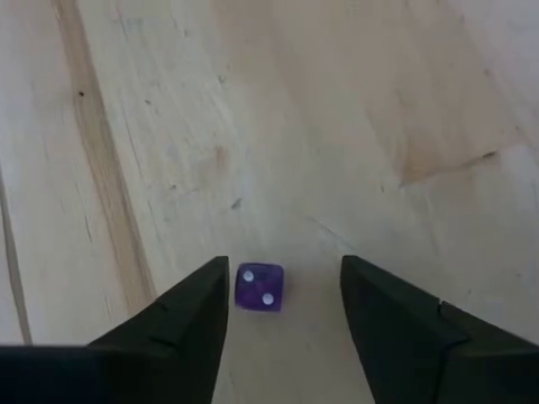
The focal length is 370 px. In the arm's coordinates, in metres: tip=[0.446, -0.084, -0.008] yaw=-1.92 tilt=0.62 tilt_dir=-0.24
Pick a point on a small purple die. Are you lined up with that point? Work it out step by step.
Small purple die: at (259, 287)
Going straight down, the gripper lands at: (288, 270)
Offset right in the picture ~ -0.008 m
Offset up in the picture ~ -0.006 m
Picture right, in the arm's axes = (cos(yaw), sin(yaw)) = (cos(-1.92), sin(-1.92)) = (-0.342, -0.940)
Picture up, in the arm's axes = (-sin(yaw), cos(yaw)) = (0.940, -0.342)
Move = offset right * picture right + offset up * picture up = -0.008 * (-0.342, -0.940) + (-0.006) * (0.940, -0.342) = (-0.003, 0.010) m
New position = tip + move = (0.446, -0.084) + (-0.003, 0.010) = (0.443, -0.074) m
Distance to move = sqrt((-0.003)**2 + 0.010**2) = 0.010 m
Lined up (within 0.02 m)? 0.010 < 0.02, so yes
